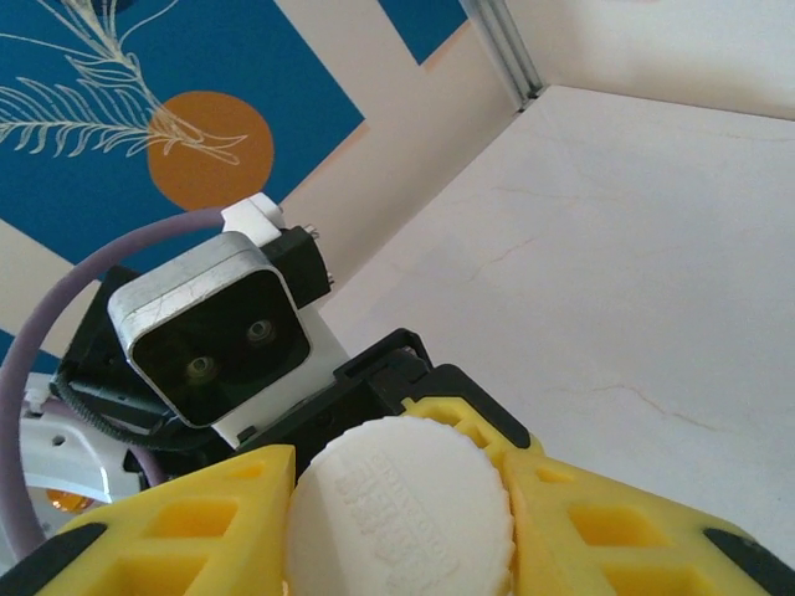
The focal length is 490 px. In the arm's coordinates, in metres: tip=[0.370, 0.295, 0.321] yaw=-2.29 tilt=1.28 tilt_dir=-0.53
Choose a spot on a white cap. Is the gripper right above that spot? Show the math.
White cap: pixel (401, 512)
Where the gripper would land: (402, 472)
Offset right in the image ≈ 0.007 m
Offset up in the image ≈ -0.013 m
Image right, in the arm's axes = (cos(yaw), sin(yaw)) = (cos(-2.29), sin(-2.29)) = (-0.659, -0.752)
Image up, in the arm's axes = (-sin(yaw), cos(yaw)) = (0.752, -0.659)
Move = offset right · image right + offset up · image up = 0.007 · (-0.659, -0.752) + (-0.013) · (0.752, -0.659) = (-0.014, 0.003) m
Target = tip + move = (0.370, 0.295) + (-0.014, 0.003) = (0.356, 0.298) m
Length of the move = √((-0.014)² + 0.003²) = 0.014 m
Lined up (within 0.02 m)? 0.014 < 0.02, so yes
